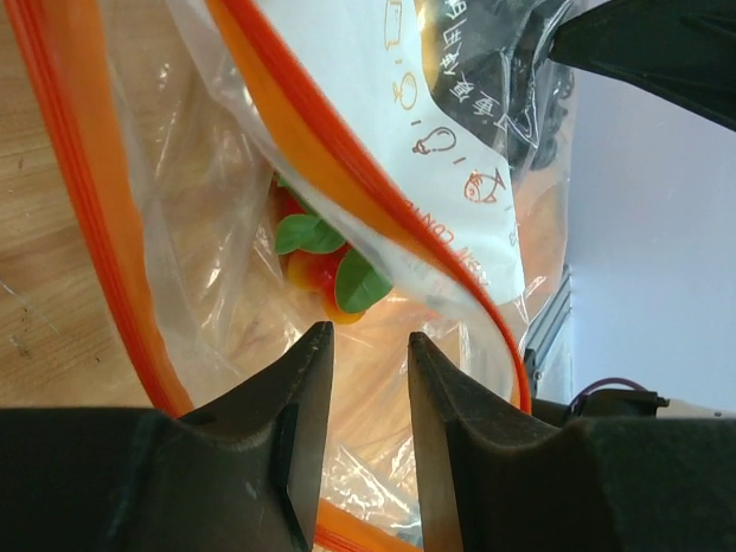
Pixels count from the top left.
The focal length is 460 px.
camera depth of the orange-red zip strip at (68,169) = 141 millimeters
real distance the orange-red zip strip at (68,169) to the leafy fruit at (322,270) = 107 millimeters
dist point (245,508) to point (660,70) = 174 millimeters
